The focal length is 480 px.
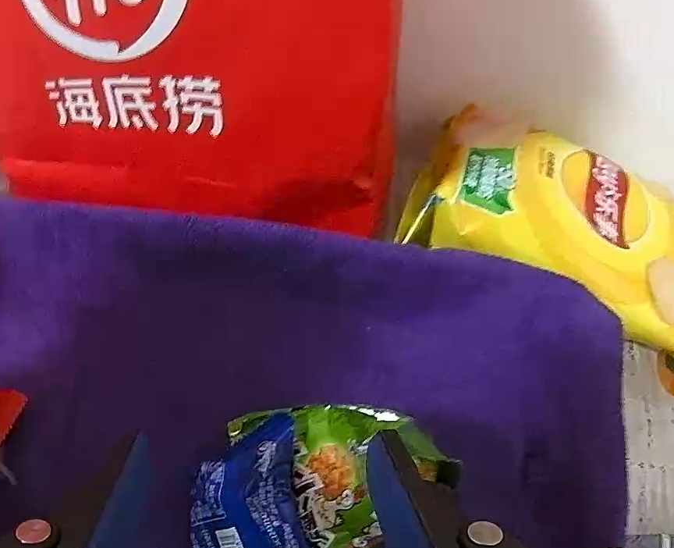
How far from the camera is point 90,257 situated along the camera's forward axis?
0.223m

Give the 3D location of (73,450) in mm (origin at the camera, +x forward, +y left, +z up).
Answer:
(171, 109, -74)

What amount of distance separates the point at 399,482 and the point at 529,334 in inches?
5.09

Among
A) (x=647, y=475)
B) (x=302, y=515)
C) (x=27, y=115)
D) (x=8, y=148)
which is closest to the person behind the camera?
(x=302, y=515)

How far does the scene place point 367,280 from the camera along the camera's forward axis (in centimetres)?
21.3

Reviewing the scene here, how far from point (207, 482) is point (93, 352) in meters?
0.094

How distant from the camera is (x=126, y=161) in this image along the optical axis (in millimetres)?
217

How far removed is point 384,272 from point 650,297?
0.145 m

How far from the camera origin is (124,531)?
77 mm

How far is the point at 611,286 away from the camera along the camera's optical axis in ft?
0.699

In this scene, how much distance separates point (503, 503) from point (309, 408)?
8.8 cm

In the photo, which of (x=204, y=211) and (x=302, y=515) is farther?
(x=204, y=211)

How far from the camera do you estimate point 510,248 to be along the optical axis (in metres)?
0.217

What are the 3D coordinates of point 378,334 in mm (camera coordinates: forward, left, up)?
(214, -19, -27)

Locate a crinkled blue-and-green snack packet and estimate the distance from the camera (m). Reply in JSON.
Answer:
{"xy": [288, 503], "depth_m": 0.139}

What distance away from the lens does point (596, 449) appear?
154mm

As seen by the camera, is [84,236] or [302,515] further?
[84,236]

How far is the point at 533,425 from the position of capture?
0.603ft
